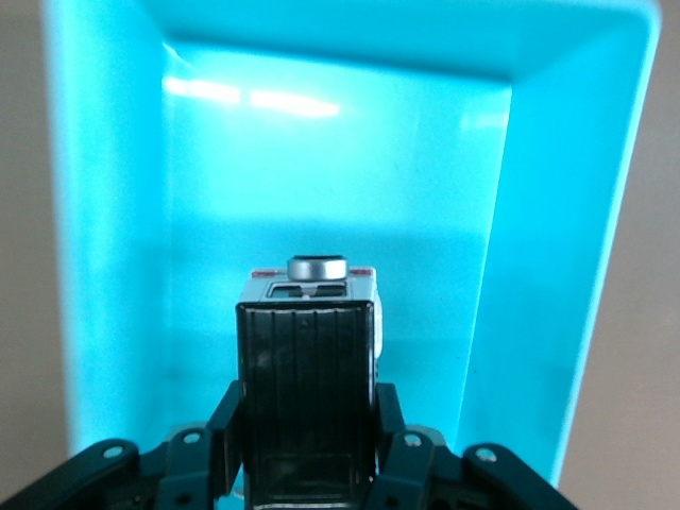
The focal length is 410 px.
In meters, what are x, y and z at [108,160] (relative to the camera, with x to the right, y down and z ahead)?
(-0.106, -0.043, 0.185)

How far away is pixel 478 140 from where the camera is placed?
27.4 centimetres

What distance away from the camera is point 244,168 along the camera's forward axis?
0.257 metres

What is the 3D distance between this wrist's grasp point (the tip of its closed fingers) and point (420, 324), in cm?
15.1

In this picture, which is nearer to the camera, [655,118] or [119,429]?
[119,429]

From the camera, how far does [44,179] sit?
0.244 m

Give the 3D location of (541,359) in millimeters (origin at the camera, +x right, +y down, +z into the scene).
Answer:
(114, 59, 234)

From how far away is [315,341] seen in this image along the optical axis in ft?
0.410

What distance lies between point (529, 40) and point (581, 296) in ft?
0.425

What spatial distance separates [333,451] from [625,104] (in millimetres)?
190

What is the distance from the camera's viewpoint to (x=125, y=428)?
0.737 feet

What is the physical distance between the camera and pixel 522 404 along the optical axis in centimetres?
25.0

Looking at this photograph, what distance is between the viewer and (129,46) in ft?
0.632

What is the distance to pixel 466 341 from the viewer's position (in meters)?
0.306

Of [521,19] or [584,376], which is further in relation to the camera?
[584,376]

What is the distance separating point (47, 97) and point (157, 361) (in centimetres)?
17.0

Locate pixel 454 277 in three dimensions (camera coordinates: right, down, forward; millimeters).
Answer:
(80, 15, 294)

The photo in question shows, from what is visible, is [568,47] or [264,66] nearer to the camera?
[568,47]

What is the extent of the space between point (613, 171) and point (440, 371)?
7.16 inches

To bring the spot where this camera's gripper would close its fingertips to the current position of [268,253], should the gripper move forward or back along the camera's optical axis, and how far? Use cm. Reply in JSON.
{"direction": "forward", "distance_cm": 10.7}

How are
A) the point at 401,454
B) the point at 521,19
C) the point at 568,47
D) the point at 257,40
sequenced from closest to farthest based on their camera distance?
the point at 401,454
the point at 521,19
the point at 568,47
the point at 257,40

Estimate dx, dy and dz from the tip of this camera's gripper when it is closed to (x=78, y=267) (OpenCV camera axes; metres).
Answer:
(-0.099, -0.055, 0.005)

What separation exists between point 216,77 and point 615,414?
399mm

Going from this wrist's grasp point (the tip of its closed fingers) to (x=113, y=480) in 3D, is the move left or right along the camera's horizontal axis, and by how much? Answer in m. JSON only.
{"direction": "left", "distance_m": 0.046}

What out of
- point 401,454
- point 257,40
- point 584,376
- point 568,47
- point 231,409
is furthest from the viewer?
point 584,376

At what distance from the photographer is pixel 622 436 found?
347 mm

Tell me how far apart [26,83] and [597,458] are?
19.55 inches
